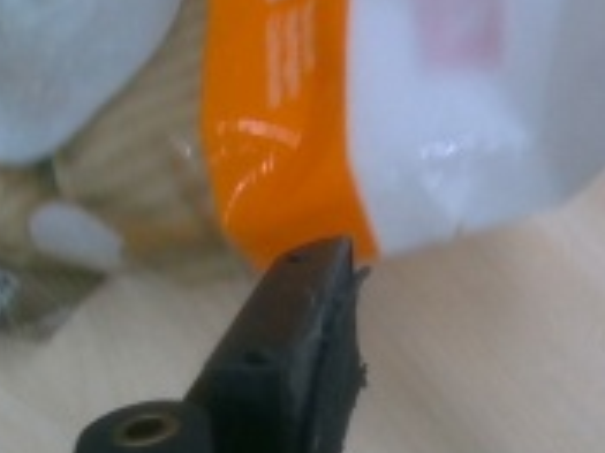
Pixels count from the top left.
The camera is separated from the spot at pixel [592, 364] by 181 mm.
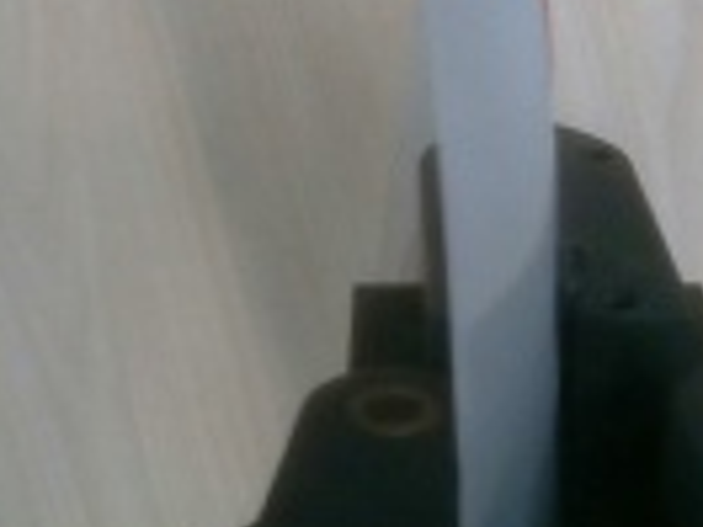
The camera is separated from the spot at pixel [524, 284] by 84 mm.
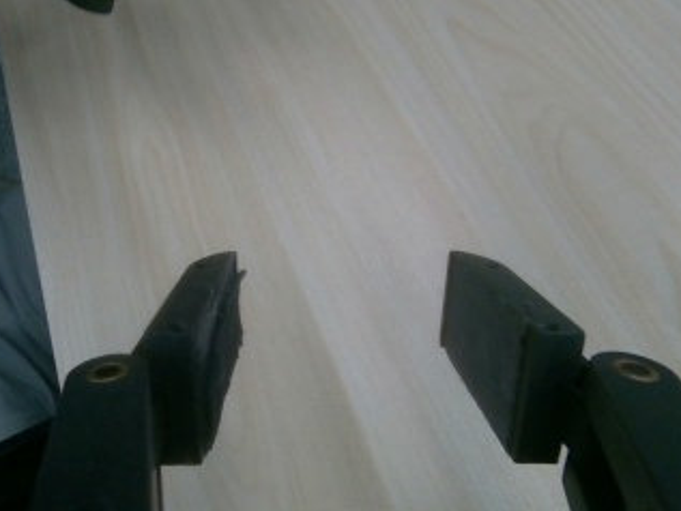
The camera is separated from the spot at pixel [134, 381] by 62 mm.
